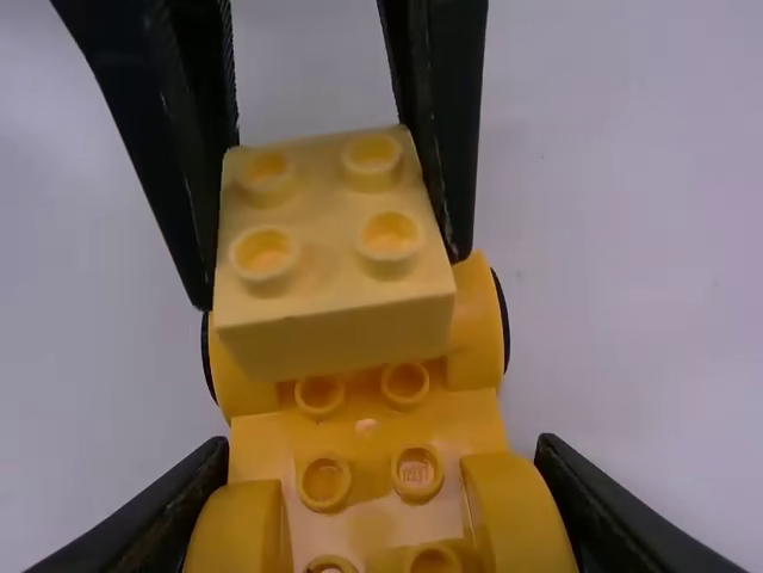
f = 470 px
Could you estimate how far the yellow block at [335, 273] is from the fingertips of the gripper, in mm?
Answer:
48
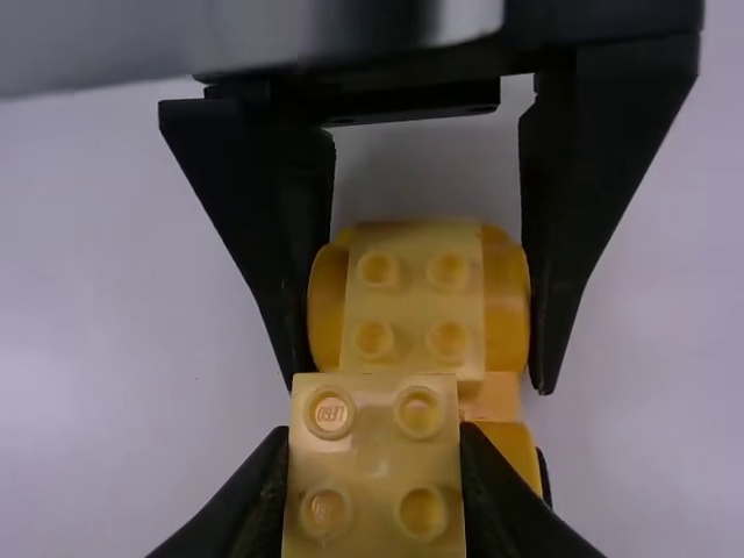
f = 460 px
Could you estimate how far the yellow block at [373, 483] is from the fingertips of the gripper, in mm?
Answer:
15
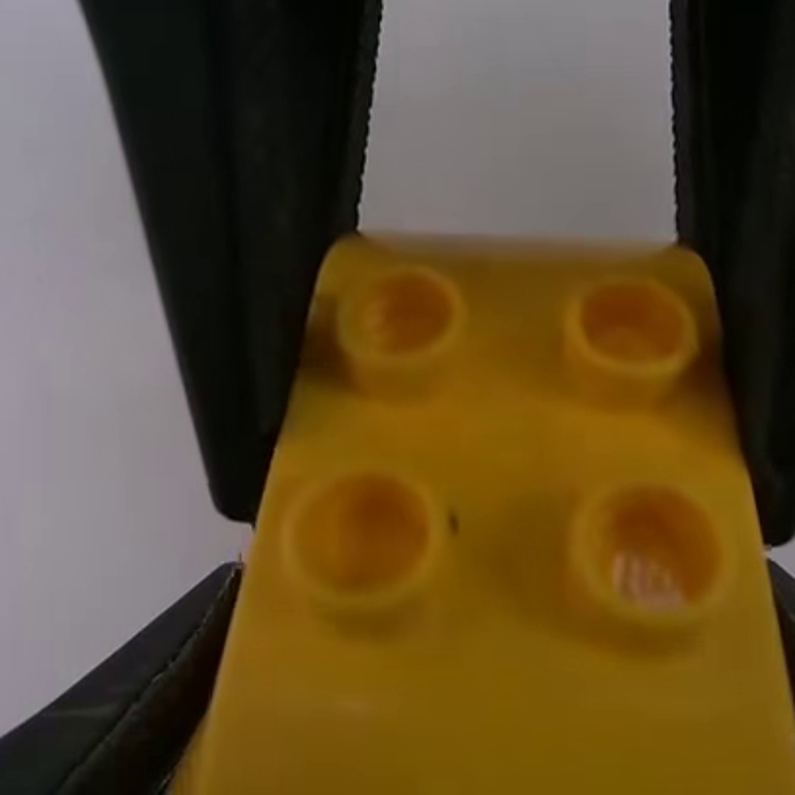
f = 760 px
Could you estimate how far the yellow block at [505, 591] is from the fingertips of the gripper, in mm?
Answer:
46
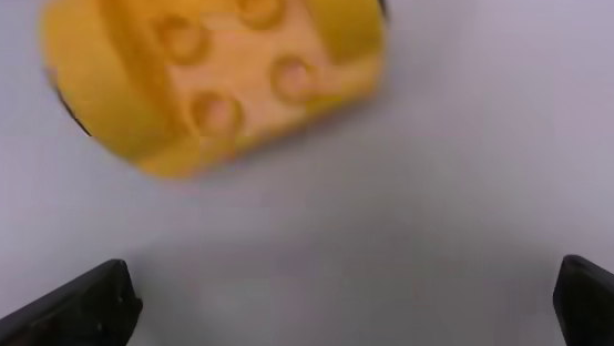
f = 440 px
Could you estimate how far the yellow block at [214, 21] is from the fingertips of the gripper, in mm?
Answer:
61
